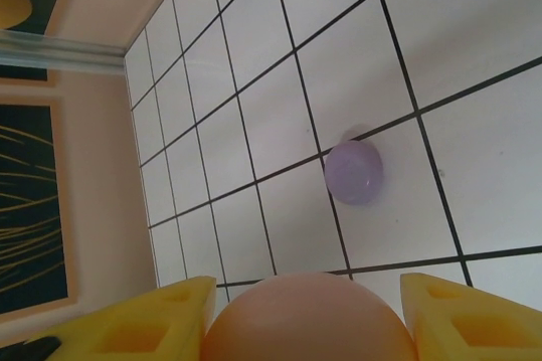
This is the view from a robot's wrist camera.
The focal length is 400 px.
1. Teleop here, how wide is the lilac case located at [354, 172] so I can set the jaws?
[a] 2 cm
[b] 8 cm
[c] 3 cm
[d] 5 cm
d
